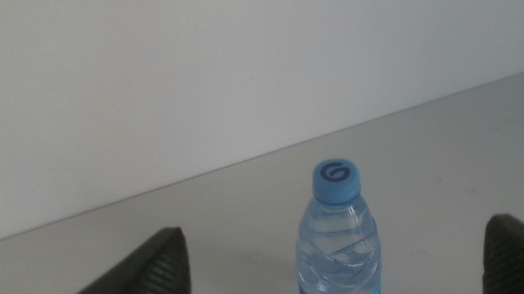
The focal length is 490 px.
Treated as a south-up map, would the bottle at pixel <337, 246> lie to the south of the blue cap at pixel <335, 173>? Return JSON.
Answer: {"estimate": "no"}
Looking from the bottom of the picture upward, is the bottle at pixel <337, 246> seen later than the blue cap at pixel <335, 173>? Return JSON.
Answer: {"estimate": "no"}
